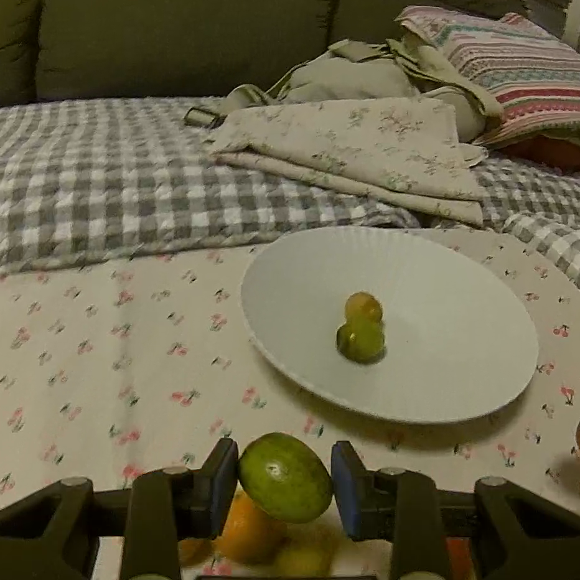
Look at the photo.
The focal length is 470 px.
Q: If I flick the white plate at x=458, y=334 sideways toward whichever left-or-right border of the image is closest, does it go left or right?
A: right
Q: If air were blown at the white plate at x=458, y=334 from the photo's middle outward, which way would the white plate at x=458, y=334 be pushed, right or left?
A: right
